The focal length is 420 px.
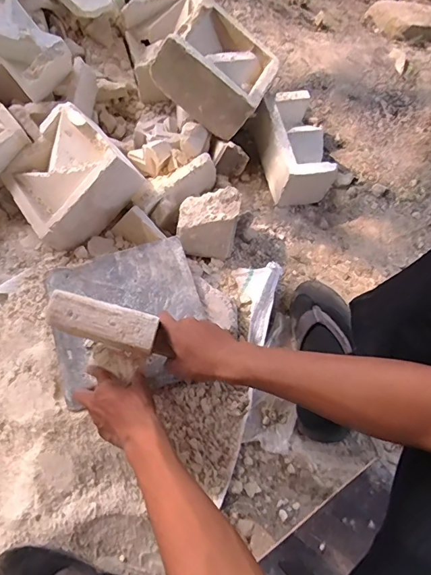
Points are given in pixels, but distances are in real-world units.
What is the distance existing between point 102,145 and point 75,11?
39.6cm

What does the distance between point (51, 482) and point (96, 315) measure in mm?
255

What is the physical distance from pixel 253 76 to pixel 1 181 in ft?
1.790

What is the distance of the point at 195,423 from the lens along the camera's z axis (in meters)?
0.642

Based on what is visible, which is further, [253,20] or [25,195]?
[253,20]

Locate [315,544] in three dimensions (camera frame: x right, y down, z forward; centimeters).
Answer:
(12.4, 31.9, 51.7)

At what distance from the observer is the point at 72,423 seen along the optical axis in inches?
23.48

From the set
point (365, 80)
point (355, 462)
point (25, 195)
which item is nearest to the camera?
point (355, 462)

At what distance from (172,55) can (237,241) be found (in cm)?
35.5

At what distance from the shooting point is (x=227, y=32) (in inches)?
34.57

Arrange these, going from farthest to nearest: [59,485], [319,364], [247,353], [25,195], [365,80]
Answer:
[365,80]
[25,195]
[59,485]
[247,353]
[319,364]

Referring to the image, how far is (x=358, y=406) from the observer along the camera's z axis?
0.406 m

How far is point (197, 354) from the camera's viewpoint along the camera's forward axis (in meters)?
0.523

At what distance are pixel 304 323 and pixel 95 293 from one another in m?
0.351

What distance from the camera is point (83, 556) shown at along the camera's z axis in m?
0.544

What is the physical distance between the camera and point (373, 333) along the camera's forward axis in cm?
58.9

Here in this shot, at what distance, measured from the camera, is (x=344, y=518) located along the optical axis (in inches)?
20.80

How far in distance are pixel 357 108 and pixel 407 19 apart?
54.5 centimetres

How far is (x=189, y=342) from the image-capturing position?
0.529 m

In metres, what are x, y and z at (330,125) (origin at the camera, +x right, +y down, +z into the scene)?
(0.248, -0.354, 0.963)

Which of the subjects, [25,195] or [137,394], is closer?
[137,394]

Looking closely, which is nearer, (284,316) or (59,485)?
(59,485)

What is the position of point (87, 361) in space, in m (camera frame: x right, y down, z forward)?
(-0.200, 0.115, 0.635)
